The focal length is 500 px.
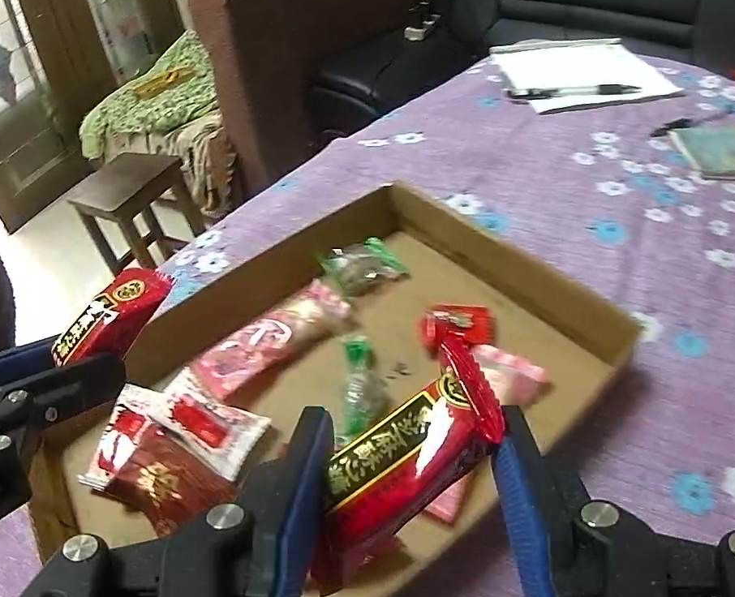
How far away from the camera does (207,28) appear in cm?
116.8

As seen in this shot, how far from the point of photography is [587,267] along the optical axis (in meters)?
0.298

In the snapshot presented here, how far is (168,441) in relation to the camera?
0.247m

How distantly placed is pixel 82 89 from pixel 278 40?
2082 mm

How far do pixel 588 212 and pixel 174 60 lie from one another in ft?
8.706

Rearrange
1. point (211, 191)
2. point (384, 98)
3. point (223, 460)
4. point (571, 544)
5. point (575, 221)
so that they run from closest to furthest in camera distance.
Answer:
1. point (571, 544)
2. point (223, 460)
3. point (575, 221)
4. point (384, 98)
5. point (211, 191)

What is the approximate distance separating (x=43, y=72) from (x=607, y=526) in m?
3.264

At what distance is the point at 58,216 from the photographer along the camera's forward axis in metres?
2.383

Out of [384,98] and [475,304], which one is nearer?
[475,304]

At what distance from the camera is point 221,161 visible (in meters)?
1.512

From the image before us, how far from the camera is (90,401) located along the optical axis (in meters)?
0.157

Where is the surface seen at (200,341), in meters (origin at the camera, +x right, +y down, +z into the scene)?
(-0.108, 0.028, 0.311)

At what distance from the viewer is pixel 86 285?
6.033 ft

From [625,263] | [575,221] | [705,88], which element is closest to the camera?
[625,263]

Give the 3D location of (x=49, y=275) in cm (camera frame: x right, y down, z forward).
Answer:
(-147.4, -9.8, 196.3)

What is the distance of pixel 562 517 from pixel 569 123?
0.452 metres

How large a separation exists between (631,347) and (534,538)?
16.7 centimetres

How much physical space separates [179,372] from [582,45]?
2.004 ft

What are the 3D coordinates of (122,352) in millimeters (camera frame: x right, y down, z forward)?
(-95, 21, 176)

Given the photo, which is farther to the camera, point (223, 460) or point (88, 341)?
point (223, 460)

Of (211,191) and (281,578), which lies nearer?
(281,578)

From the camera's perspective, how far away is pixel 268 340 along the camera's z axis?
11.15 inches

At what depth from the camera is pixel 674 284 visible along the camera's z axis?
0.888ft
